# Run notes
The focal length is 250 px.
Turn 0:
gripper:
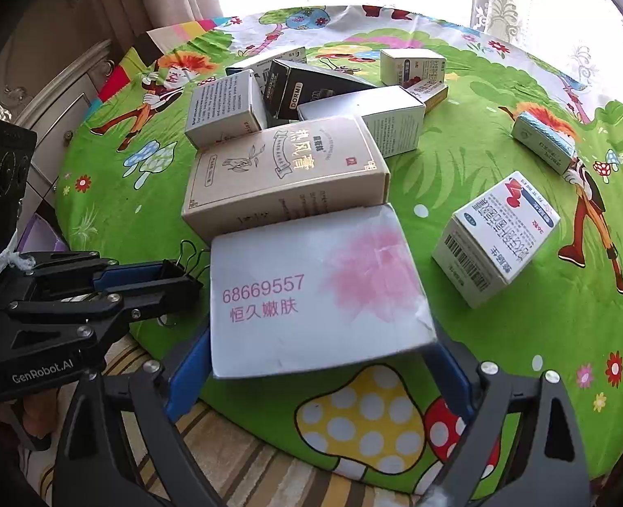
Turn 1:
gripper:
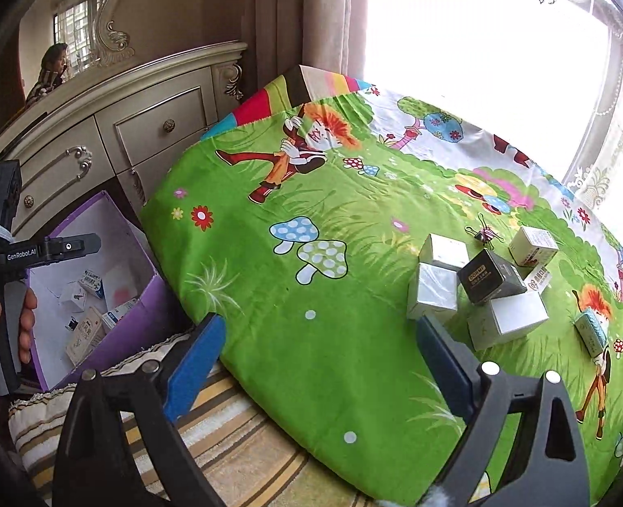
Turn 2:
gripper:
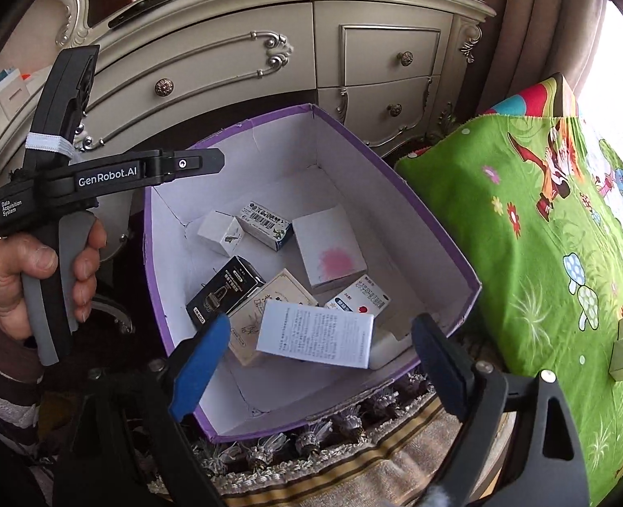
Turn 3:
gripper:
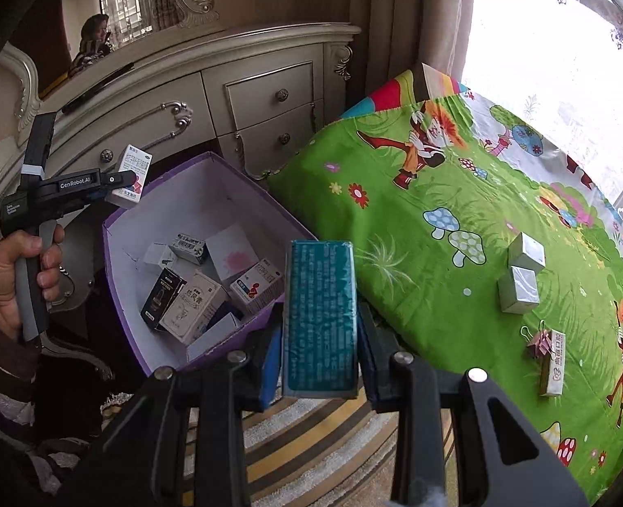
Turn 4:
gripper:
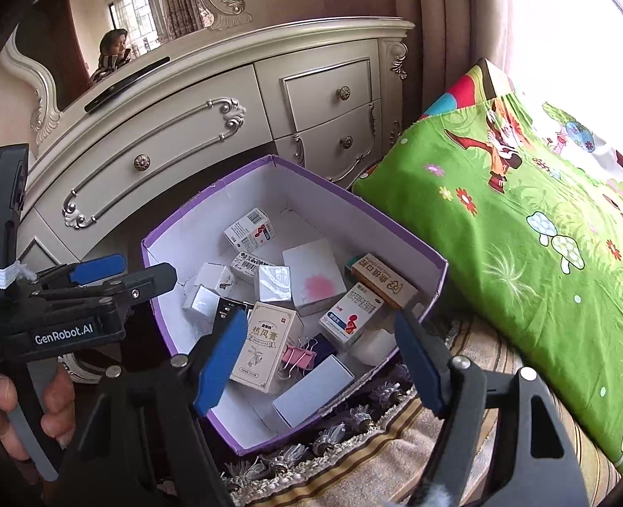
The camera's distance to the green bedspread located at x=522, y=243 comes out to 197 millimeters.
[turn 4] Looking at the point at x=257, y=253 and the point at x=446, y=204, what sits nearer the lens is the point at x=446, y=204.
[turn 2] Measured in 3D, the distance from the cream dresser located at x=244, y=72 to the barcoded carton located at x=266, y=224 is 228 millimeters.
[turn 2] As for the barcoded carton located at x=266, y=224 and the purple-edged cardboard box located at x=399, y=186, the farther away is the barcoded carton.
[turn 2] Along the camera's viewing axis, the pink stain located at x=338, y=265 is 270 millimeters out.
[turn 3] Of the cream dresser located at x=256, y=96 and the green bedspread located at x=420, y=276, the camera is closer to the green bedspread.
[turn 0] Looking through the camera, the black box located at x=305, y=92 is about 140 millimeters away.
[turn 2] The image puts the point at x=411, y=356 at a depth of 170 millimeters.
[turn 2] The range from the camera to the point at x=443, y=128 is 480 millimeters.
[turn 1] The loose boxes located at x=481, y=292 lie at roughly 178 millimeters from the camera.
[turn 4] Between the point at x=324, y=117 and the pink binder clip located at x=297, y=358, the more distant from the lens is the point at x=324, y=117.
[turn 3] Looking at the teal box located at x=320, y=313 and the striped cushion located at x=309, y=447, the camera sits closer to the teal box.
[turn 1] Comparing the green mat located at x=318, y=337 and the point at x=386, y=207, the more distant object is the point at x=386, y=207.
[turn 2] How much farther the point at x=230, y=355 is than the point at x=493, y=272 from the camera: 90 millimeters.
